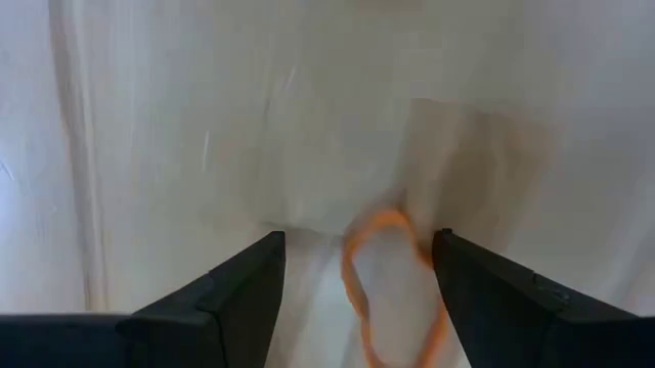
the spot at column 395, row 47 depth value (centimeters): 9.0
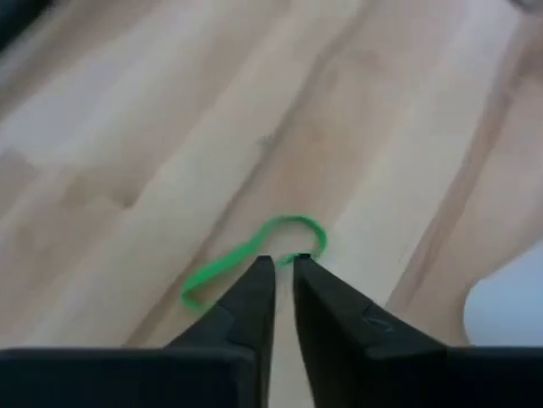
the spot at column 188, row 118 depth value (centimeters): 18.5
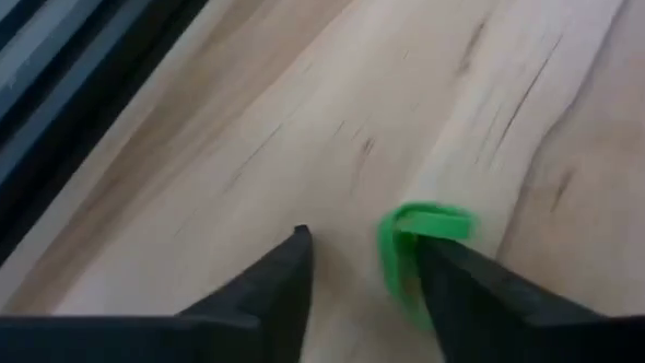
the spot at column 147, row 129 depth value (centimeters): 12.1
